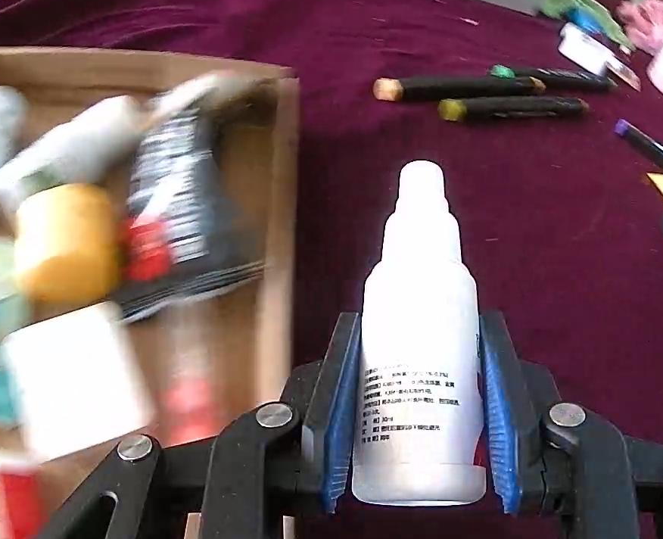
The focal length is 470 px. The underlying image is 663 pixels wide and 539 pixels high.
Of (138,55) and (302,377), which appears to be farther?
(138,55)

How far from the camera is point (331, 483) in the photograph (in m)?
0.08

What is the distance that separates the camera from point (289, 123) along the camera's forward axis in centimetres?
21.3

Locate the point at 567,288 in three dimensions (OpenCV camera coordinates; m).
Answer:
(0.129, 0.013, 0.233)

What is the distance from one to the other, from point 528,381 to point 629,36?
0.61 metres

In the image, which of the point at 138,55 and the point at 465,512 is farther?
the point at 138,55

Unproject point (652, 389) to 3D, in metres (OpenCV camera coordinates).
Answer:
(0.170, 0.072, 0.204)

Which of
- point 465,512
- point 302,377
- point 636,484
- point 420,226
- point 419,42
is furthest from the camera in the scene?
point 419,42

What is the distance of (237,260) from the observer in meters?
0.17

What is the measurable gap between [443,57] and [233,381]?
0.29 m

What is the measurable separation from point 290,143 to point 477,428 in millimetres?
153

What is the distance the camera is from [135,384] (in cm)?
14.7

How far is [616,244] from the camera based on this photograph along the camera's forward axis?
25.8 centimetres

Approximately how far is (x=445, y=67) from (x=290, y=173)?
0.661ft

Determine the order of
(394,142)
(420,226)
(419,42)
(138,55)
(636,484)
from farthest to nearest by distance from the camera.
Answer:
(419,42) → (394,142) → (138,55) → (420,226) → (636,484)

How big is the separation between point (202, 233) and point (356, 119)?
146mm

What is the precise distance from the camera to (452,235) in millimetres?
124

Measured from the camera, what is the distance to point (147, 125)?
208mm

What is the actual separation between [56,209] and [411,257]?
13.5cm

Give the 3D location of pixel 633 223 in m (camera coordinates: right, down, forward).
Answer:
(0.208, -0.028, 0.272)

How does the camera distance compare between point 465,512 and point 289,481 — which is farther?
point 465,512

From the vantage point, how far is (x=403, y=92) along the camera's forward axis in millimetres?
281

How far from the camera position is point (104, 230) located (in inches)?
6.62
